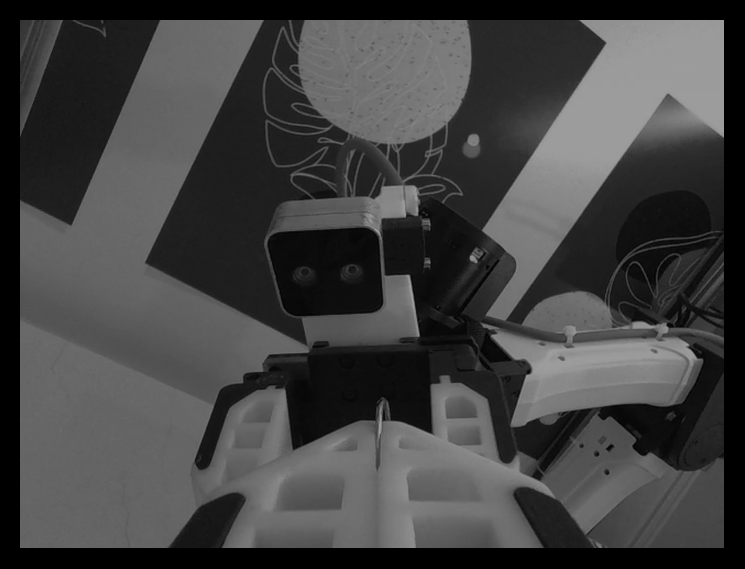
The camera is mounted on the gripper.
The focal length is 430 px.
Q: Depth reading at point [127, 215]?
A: 62.6 cm
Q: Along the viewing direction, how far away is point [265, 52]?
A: 57.8 cm
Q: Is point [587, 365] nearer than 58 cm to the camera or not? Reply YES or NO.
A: YES
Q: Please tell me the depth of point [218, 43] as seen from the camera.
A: 57.0 cm
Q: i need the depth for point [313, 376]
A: 17.9 cm
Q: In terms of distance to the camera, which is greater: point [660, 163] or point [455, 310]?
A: Point [660, 163]
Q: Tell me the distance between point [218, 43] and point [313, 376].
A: 55.9 cm
